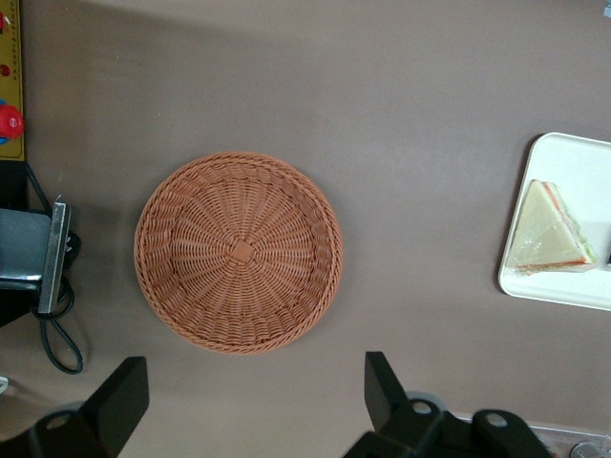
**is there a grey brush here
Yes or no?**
no

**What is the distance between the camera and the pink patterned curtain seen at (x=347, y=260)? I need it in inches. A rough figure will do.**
This photo doesn't show any pink patterned curtain.

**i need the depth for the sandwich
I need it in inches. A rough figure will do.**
21 inches

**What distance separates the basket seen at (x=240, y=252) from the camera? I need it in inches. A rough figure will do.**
22 inches

